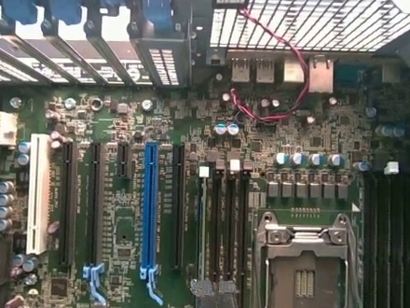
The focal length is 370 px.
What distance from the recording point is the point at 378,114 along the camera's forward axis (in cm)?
28.6

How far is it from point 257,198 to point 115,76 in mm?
136

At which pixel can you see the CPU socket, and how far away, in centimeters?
(303, 275), 27.6 centimeters

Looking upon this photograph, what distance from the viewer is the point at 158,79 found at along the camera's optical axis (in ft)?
0.824

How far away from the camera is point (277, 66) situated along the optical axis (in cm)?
26.7

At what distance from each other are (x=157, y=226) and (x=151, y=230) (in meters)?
0.011

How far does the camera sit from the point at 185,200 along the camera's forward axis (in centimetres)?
27.8

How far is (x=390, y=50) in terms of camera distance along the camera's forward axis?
0.244 m

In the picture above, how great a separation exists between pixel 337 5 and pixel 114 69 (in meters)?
0.134

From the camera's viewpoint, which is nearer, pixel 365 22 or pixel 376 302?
pixel 365 22

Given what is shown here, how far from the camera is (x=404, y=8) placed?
0.483 ft

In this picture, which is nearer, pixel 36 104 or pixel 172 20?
pixel 172 20

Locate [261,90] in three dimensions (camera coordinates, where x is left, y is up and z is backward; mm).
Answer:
(-43, 48, -282)

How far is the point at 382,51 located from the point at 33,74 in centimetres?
23.7

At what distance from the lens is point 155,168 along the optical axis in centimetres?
26.9

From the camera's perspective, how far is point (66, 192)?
10.48 inches

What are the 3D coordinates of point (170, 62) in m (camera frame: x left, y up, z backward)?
(0.020, 0.052, -0.208)

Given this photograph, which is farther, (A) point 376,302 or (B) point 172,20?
(A) point 376,302
